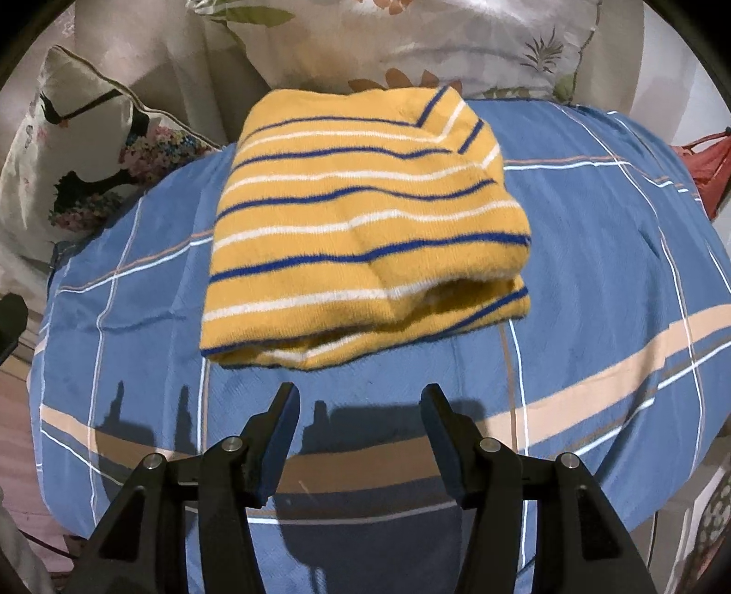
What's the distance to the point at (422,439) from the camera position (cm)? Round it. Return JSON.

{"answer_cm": 14}

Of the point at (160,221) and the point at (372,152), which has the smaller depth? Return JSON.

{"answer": "point at (372,152)"}

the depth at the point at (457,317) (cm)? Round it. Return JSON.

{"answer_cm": 16}

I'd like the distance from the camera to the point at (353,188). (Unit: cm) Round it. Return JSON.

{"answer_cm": 15}

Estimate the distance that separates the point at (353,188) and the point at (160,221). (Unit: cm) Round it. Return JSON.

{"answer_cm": 27}

